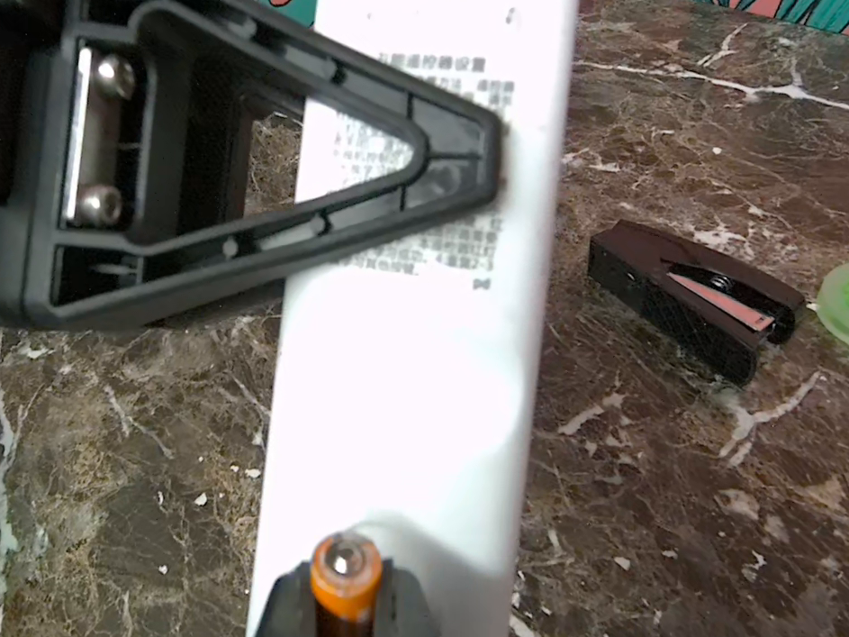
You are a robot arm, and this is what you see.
1. Would you mind estimating how wide the black stapler is?
(a) 0.050 meters (b) 0.096 meters
(a) 0.050 meters
2. How far apart, point to point, are the black stapler near x=719, y=304 and the orange battery near x=347, y=560?
(a) 0.144 meters (b) 0.306 meters
(b) 0.306 meters
3. From where this photo was taken, how far away is the orange battery?
(a) 0.302 meters (b) 0.161 meters (c) 0.086 meters
(c) 0.086 meters
